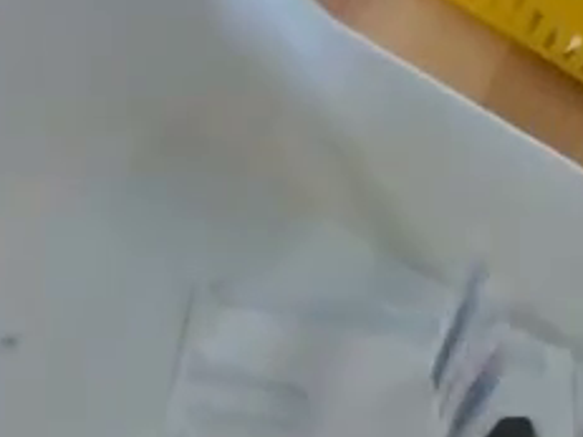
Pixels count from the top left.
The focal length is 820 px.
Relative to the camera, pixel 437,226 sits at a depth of 19 cm.
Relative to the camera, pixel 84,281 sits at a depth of 18 cm.
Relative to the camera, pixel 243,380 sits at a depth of 18 cm.
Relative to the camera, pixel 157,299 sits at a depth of 18 cm.
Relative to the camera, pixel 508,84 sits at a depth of 25 cm.
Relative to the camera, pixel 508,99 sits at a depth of 25 cm.
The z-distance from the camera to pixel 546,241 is 18 cm.
